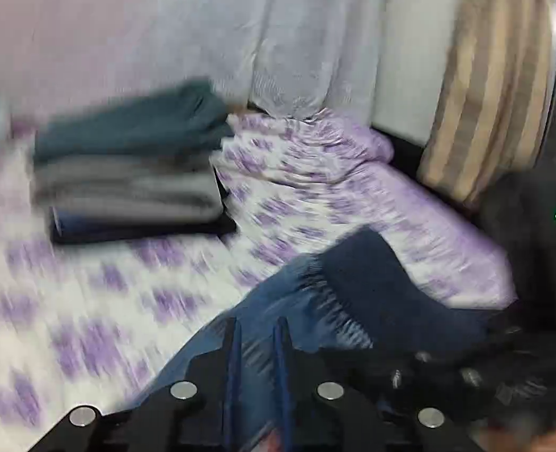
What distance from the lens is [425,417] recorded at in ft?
0.207

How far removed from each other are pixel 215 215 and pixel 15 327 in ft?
0.874

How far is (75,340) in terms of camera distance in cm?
21.5

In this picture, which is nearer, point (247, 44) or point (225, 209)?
point (225, 209)

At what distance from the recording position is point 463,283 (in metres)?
0.462

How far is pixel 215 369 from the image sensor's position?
0.279ft

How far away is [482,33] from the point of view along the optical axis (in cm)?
55.7

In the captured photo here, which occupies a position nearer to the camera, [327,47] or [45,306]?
[45,306]

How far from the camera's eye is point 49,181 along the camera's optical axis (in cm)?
27.9

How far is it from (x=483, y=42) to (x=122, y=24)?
0.814 m

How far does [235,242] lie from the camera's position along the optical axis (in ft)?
1.393

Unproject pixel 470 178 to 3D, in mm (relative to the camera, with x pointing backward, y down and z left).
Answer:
(-679, -121, -461)

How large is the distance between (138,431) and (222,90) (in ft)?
2.493

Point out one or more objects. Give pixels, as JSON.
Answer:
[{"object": "blue denim pants", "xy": [312, 294]}]

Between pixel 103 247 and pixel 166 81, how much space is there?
468 millimetres

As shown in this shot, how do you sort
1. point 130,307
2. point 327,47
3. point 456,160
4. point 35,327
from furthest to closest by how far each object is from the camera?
point 327,47 > point 456,160 > point 130,307 > point 35,327

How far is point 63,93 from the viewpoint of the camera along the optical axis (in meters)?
0.566

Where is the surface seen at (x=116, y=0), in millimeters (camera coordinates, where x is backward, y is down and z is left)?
(-520, -504, 338)
